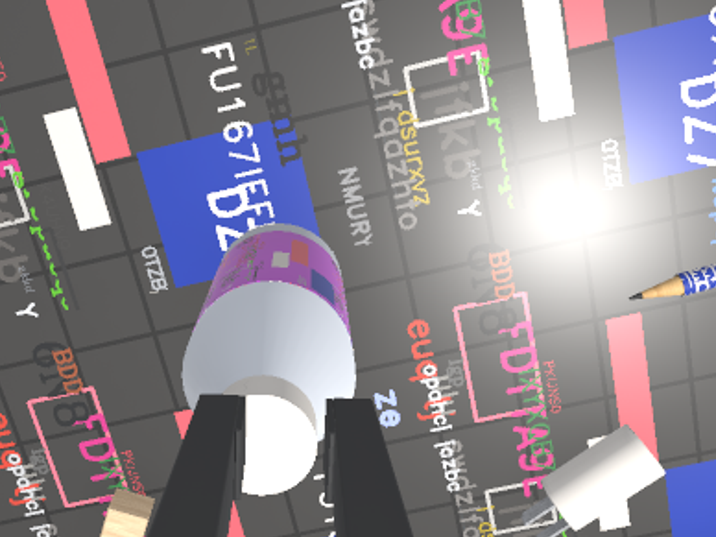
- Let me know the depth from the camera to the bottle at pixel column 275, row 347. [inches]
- 9.1in
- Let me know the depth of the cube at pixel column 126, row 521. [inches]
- 14.2in
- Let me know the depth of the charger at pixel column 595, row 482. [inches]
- 14.2in
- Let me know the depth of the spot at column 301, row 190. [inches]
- 13.6in
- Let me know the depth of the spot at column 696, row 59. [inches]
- 13.4in
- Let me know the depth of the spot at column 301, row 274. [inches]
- 10.9in
